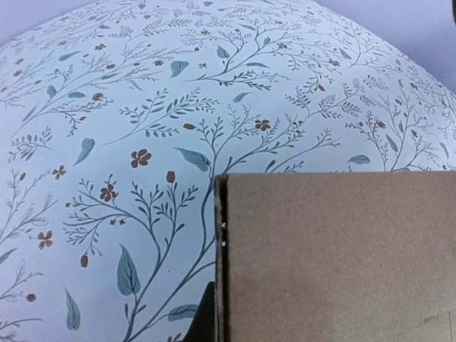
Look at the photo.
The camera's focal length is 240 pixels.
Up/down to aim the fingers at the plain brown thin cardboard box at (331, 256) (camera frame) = up
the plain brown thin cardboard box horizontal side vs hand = right
